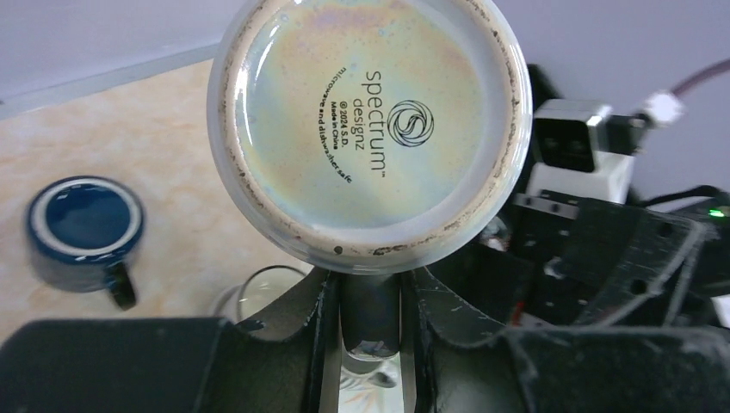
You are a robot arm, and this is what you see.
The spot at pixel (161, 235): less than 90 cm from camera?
yes
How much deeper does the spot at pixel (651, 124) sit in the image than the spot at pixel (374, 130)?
12.6 cm
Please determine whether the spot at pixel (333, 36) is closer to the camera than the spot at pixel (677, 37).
yes
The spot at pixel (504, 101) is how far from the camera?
9.6 cm
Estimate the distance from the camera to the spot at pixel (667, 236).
18.4 cm
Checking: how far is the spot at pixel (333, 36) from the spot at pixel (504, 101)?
4.8 cm
